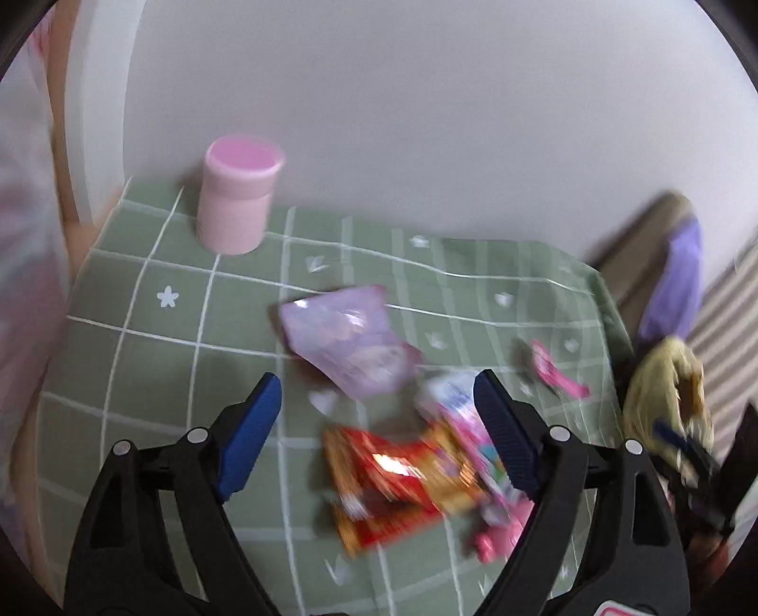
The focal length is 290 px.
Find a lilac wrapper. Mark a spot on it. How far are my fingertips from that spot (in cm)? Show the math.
Where the fingertips would meet: at (375, 380), depth ≈ 13.1 cm
Lilac wrapper: at (346, 341), depth ≈ 18.5 cm
Forward = object depth − fingertip depth = 18.5 − 13.1 = 5.4 cm
Right of the fingertips ≈ -1.9 cm
Down from the fingertips ≈ -1.1 cm
Total distance = √(forward² + right² + down²) = √(5.4² + (-1.9)² + (-1.1)²) = 5.8 cm
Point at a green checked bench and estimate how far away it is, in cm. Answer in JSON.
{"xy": [142, 360], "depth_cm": 12.0}
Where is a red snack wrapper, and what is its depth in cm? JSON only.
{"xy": [393, 484], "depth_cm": 12.1}
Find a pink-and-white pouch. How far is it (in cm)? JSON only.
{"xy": [464, 427], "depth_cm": 15.9}
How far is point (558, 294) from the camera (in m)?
0.274
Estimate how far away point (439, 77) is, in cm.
15.1
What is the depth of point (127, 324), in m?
0.123
